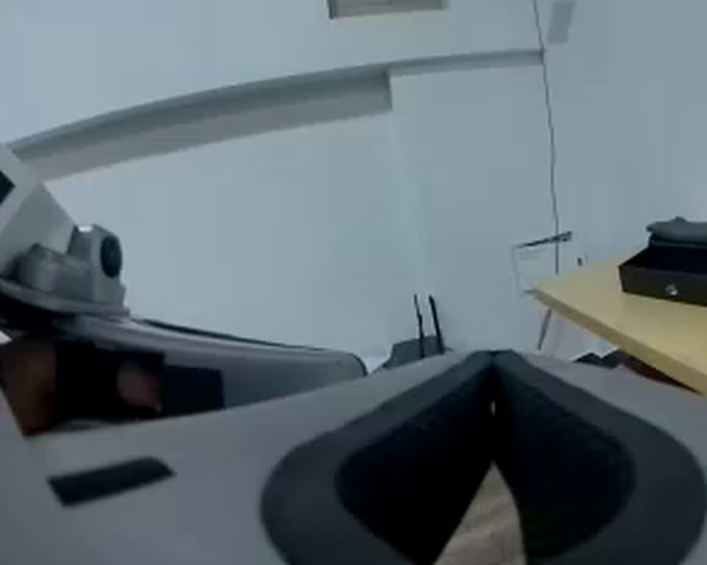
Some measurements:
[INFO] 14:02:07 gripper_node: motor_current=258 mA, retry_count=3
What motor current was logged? The logged motor current was 258 mA.
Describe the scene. A grey gripper with dark-lined jaws fills the bottom of the view in a room with pale walls. On the right, a dark box sits on a light wooden tabletop. Two thin black upright pieces stand near the wall in the background.
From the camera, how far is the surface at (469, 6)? 1.1 metres
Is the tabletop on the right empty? No, there is a dark box on it.
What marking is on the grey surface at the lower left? A dark, slanted strip
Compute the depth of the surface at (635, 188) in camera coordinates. 1.0 metres
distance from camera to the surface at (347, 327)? 1.5 metres
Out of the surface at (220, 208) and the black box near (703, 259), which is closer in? The black box near (703, 259)
